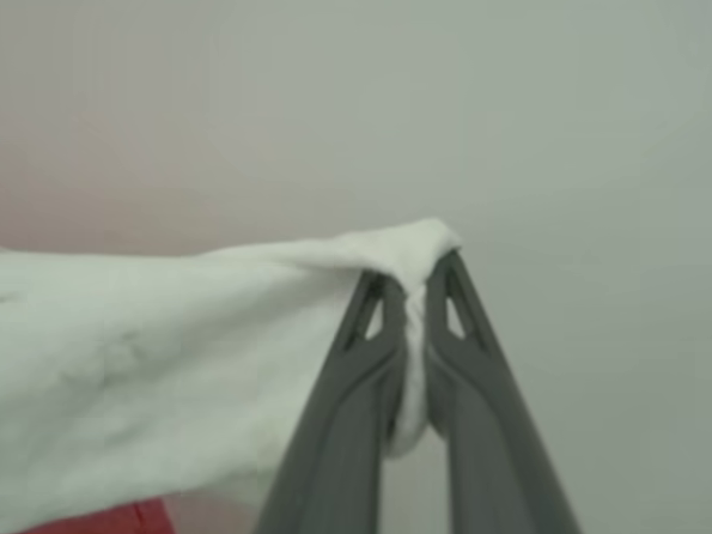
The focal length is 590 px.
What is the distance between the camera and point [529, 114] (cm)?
23.2
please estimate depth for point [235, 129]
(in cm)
24.9
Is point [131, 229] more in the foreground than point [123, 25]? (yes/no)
no
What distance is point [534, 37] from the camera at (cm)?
21.9
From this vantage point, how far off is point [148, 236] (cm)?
27.7
